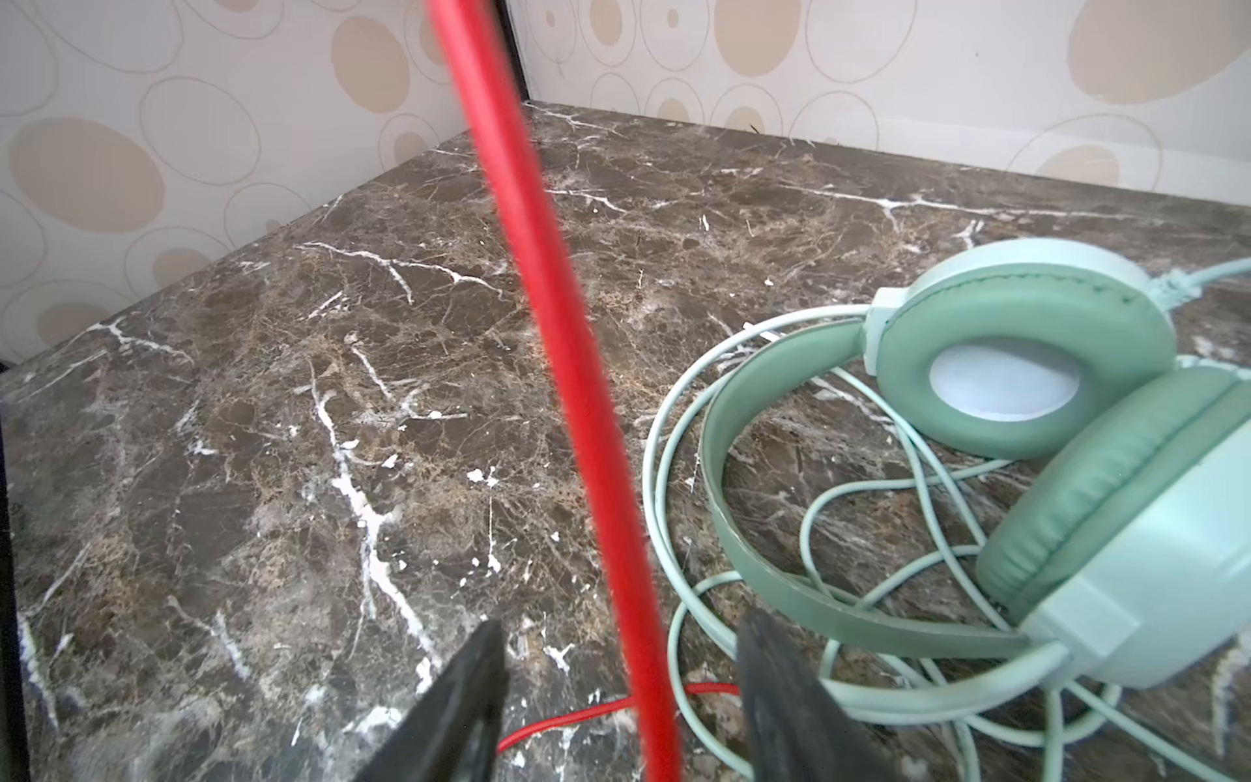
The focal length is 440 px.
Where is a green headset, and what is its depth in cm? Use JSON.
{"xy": [1023, 360], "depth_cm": 18.3}
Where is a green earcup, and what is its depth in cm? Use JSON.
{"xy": [1062, 307], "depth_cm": 16.3}
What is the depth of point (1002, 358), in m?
0.19
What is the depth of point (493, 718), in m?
0.09
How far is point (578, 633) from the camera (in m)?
0.20
